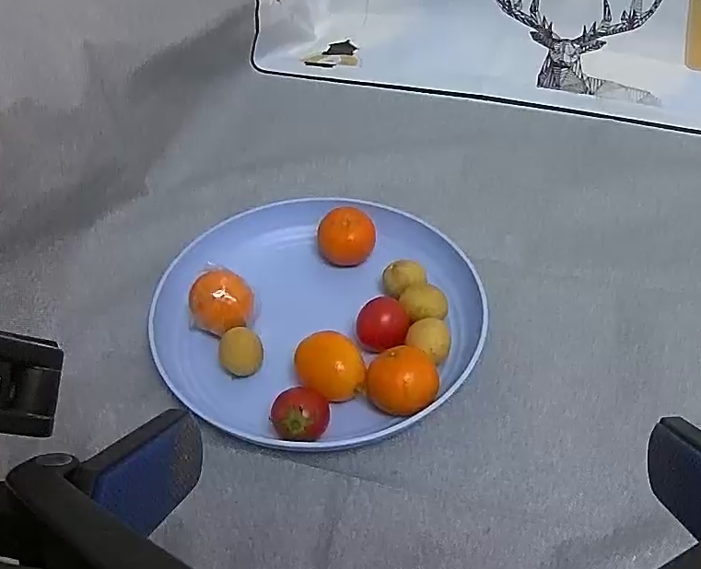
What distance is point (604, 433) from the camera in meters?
0.351

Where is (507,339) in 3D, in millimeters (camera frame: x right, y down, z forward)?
(93, 33, 406)

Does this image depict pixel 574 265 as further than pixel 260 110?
No

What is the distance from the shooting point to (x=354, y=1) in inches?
28.78

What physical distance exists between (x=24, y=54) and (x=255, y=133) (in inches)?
8.84

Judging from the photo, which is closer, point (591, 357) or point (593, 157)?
point (591, 357)

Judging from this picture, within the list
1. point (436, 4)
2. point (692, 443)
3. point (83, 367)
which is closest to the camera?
point (692, 443)

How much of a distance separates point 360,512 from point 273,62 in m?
0.484

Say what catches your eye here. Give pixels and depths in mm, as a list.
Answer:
- blue plate [258, 248]: 461 mm
- tomato [300, 412]: 343 mm

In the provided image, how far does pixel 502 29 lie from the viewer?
2.236 ft

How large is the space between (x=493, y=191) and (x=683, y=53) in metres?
0.306

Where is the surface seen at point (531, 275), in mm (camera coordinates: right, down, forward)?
(119, -6, 446)

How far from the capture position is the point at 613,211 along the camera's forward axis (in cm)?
48.6

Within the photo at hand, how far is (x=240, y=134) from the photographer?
22.87 inches

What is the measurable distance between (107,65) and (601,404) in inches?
15.61

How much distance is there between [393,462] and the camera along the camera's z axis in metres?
0.348

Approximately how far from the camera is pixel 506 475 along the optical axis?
13.29 inches

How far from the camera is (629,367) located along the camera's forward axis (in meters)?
0.382
